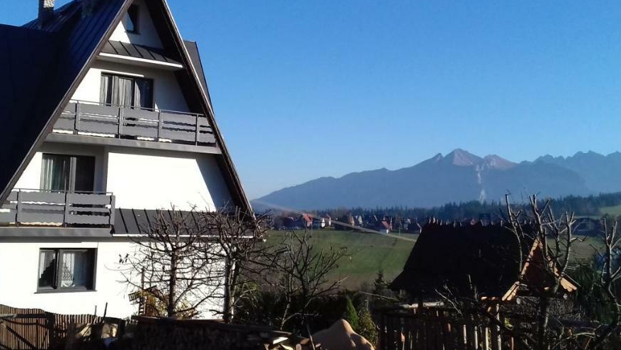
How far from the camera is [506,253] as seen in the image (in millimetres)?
12213

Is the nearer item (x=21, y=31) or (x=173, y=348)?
(x=173, y=348)

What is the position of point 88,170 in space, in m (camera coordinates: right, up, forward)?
(-6.95, 0.14, 22.26)

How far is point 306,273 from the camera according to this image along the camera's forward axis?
1757cm

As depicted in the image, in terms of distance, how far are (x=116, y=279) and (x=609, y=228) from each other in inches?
629

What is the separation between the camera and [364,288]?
3033cm

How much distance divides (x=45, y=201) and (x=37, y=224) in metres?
0.70

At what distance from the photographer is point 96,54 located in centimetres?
2082

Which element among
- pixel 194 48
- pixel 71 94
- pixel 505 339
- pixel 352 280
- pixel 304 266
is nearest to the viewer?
pixel 505 339

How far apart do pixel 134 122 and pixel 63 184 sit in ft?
9.26

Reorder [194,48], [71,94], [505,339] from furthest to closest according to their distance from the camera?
[194,48], [71,94], [505,339]

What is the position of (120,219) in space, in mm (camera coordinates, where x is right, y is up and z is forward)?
(-5822, -1355, 21919)

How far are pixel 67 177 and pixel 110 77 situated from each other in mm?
3383

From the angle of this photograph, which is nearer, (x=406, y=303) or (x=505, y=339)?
(x=505, y=339)

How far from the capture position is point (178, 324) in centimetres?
1349

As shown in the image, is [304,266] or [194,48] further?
[194,48]

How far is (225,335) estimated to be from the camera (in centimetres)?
1239

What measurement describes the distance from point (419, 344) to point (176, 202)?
1210cm

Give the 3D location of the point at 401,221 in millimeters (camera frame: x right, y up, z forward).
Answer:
(6465, -3302, 51486)

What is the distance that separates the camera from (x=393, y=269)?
46.1 metres

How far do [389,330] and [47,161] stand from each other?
12.5m

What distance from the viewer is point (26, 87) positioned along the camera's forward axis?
871 inches

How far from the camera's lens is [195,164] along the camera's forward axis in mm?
23991
